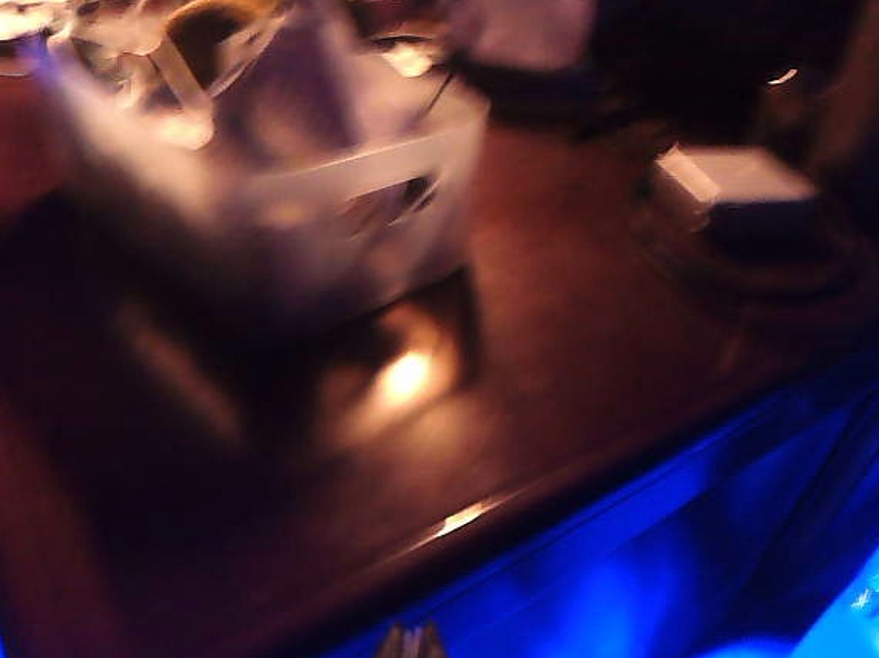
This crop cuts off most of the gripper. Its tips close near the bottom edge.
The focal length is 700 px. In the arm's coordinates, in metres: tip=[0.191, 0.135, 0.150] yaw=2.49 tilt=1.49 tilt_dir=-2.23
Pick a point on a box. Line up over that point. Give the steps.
Box: pixel (301, 181)
Spot straight below the gripper: below the image
Gap right in the image: about -0.064 m
Gap up in the image: about 0.214 m
Image right, in the arm's axes = (cos(yaw), sin(yaw)) = (cos(2.49), sin(2.49)) = (-0.795, 0.606)
Image up, in the arm's axes = (-sin(yaw), cos(yaw)) = (-0.606, -0.795)
Move = gap right * image right + gap up * image up = -0.064 * (-0.795, 0.606) + 0.214 * (-0.606, -0.795) = (-0.079, -0.209) m
Goal = tip + move = (0.191, 0.135) + (-0.079, -0.209) = (0.112, -0.074) m
Distance to move = sqrt((-0.079)^2 + (-0.209)^2) = 0.223 m
Lined up before moving (within 0.02 m)? 0.223 >= 0.02, so no
